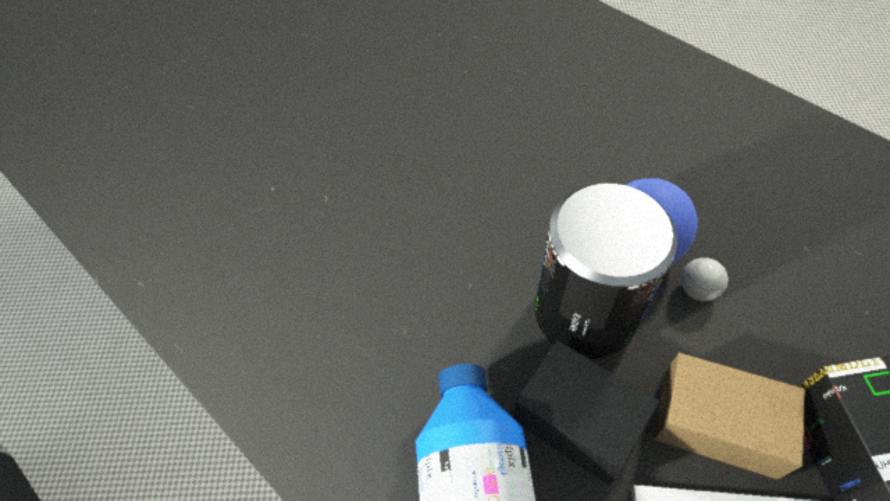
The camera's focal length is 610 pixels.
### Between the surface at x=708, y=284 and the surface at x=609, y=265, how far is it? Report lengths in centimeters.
12.6

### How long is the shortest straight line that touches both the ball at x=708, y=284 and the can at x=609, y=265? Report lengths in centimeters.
3.5

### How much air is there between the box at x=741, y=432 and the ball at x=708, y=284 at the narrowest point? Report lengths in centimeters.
5.8

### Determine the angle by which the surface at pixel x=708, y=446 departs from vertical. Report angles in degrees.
0

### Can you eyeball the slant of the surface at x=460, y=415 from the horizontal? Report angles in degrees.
36

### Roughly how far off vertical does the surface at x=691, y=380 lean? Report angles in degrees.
90

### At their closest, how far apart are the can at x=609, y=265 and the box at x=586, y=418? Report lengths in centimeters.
1.1

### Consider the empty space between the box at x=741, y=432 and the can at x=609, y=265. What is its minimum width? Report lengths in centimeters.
3.1

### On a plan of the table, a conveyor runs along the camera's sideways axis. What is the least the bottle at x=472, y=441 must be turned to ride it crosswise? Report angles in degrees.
2

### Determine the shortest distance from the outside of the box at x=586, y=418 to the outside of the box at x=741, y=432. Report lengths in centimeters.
0.7

